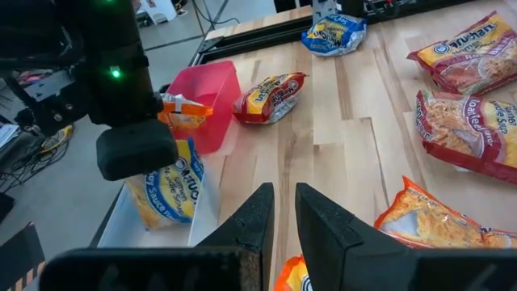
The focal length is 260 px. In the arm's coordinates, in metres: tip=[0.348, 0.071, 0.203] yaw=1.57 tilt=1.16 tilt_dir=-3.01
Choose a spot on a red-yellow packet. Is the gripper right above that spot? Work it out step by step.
Red-yellow packet: at (185, 113)
Going straight down, the gripper lands: below the picture
Offset right in the picture ≈ -0.158 m
Offset up in the picture ≈ 0.242 m
Picture right, in the arm's axes = (cos(yaw), sin(yaw)) = (cos(1.57), sin(1.57)) = (0.001, 1.000)
Picture up, in the arm's axes = (-sin(yaw), cos(yaw)) = (-1.000, 0.001)
Move = offset right * picture right + offset up * picture up = -0.158 * (0.001, 1.000) + 0.242 * (-1.000, 0.001) = (-0.242, -0.158) m
Goal = tip + move = (0.348, 0.071) + (-0.242, -0.158) = (0.106, -0.087) m
Distance to move = sqrt((-0.242)^2 + (-0.158)^2) = 0.289 m
Lined up (within 0.02 m)? 0.289 >= 0.02, so no
